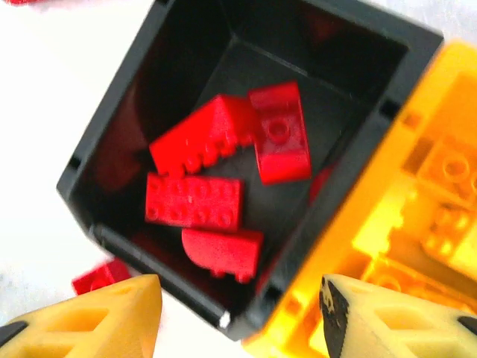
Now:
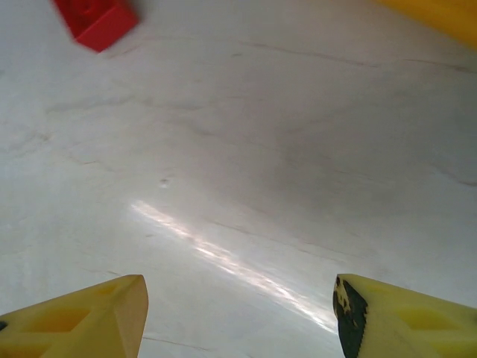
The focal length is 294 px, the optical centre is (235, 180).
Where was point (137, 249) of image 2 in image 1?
out of view
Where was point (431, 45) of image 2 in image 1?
out of view
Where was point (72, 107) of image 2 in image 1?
out of view
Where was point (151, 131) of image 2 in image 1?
out of view
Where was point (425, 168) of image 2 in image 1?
out of view
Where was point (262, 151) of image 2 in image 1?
out of view
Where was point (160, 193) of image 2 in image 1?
out of view
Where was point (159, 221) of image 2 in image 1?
out of view
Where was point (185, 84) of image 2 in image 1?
out of view
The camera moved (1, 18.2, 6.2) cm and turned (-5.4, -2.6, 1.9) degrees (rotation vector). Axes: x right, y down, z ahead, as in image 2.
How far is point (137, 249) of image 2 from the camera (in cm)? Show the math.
Same point in image 1: out of view, so can't triangulate
Depth by eye ~ 18.2 cm
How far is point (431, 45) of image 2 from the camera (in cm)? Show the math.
Same point in image 1: out of view, so can't triangulate
Depth by eye ~ 13.5 cm
